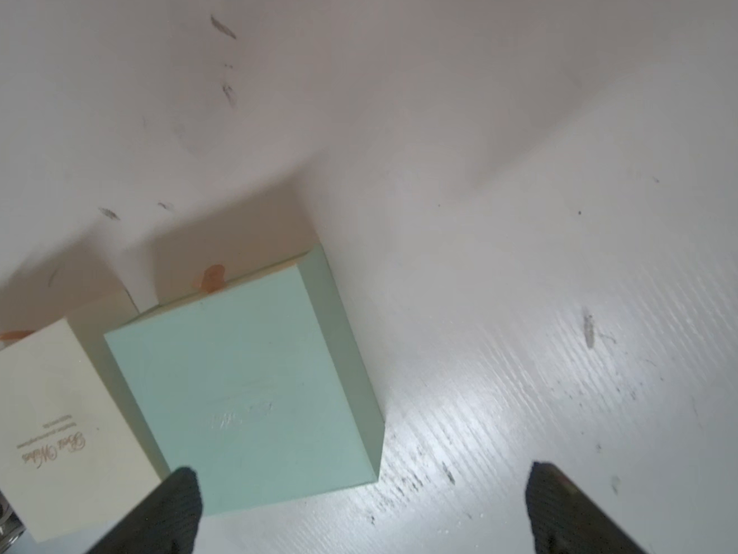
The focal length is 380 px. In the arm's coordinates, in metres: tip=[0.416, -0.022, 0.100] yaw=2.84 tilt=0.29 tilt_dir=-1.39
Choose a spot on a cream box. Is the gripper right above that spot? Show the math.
Cream box: pixel (44, 430)
Where the gripper would land: (376, 355)
Gap right in the picture: about -0.149 m
Gap up in the picture: about -0.030 m
Picture right, in the arm's axes = (cos(yaw), sin(yaw)) = (cos(2.84), sin(2.84)) = (-0.955, 0.297)
Picture up, in the arm's axes = (-sin(yaw), cos(yaw)) = (-0.297, -0.955)
Move = gap right * picture right + gap up * picture up = -0.149 * (-0.955, 0.297) + (-0.030) * (-0.297, -0.955) = (0.151, -0.016) m
New position = tip + move = (0.416, -0.022) + (0.151, -0.016) = (0.567, -0.038) m
Length of the move = sqrt(0.151^2 + (-0.016)^2) = 0.152 m
Lined up (within 0.02 m)? 0.152 >= 0.02, so no
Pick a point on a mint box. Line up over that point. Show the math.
Mint box: pixel (242, 389)
Where the gripper would land: (376, 355)
Gap right in the picture: about -0.052 m
Gap up in the picture: about -0.002 m
Picture right, in the arm's axes = (cos(yaw), sin(yaw)) = (cos(2.84), sin(2.84)) = (-0.955, 0.297)
Picture up, in the arm's axes = (-sin(yaw), cos(yaw)) = (-0.297, -0.955)
Move = gap right * picture right + gap up * picture up = -0.052 * (-0.955, 0.297) + (-0.002) * (-0.297, -0.955) = (0.050, -0.014) m
New position = tip + move = (0.416, -0.022) + (0.050, -0.014) = (0.466, -0.036) m
Length of the move = sqrt(0.050^2 + (-0.014)^2) = 0.052 m
Lined up already (within 0.02 m)? 0.052 >= 0.02, so no
